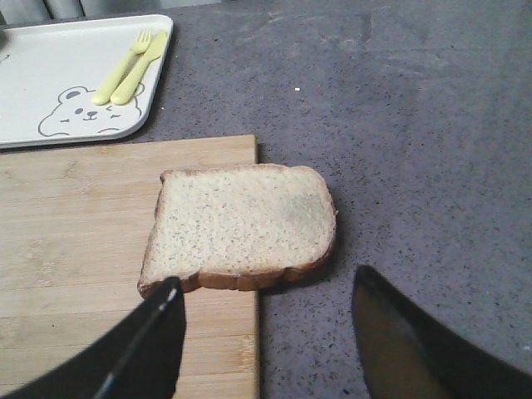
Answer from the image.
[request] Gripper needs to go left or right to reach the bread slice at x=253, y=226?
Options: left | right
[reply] left
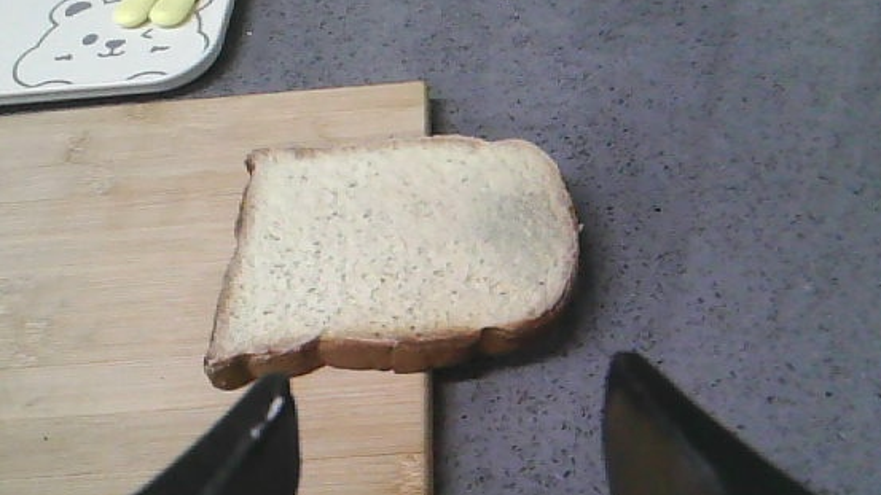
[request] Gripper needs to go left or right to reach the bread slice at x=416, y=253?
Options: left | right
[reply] left
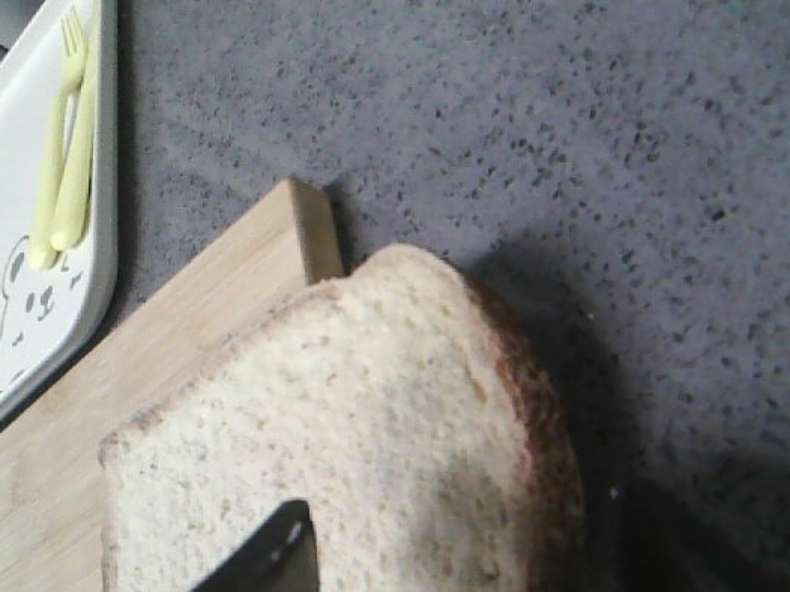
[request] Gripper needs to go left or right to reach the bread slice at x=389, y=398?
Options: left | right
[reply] left
